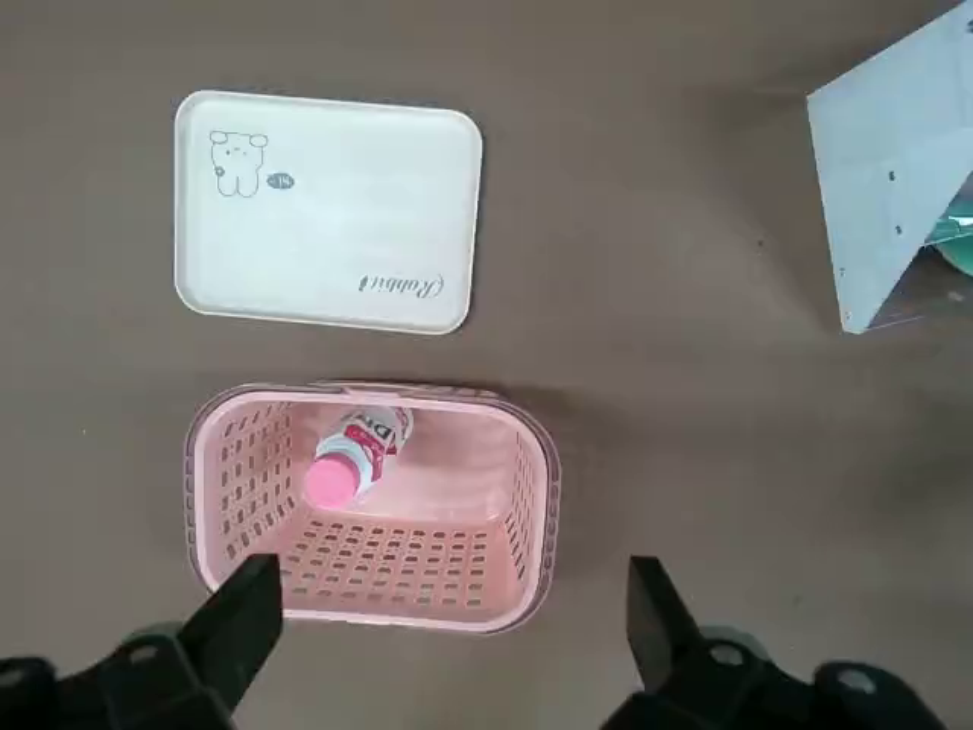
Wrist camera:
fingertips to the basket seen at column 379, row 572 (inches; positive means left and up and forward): [+4.1, -7.5, +15.2]
